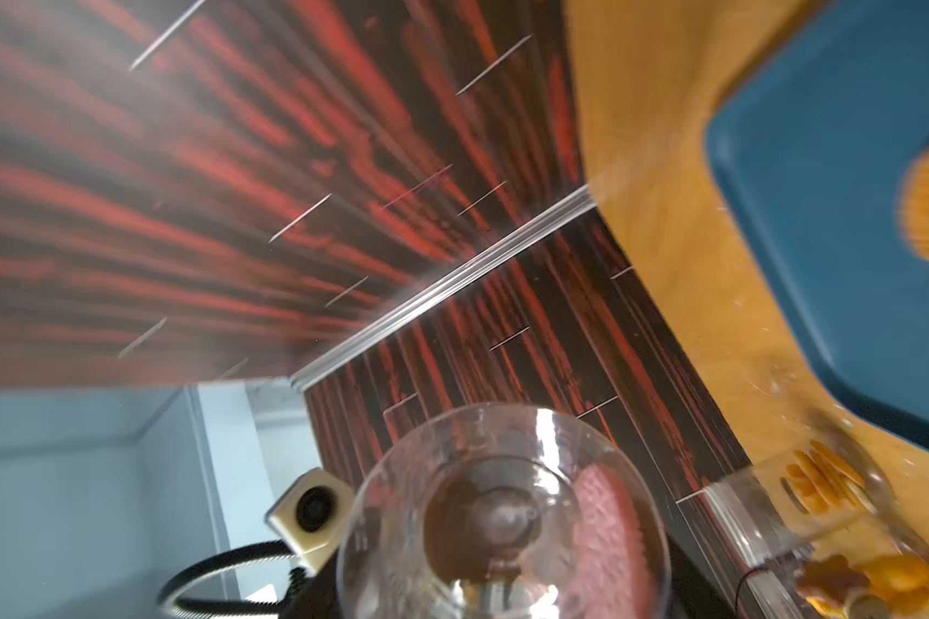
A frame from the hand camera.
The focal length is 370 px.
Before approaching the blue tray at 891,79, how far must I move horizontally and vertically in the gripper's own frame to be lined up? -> 15.3 cm to the right, 10.2 cm up
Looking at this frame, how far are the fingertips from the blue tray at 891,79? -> 21.1 cm
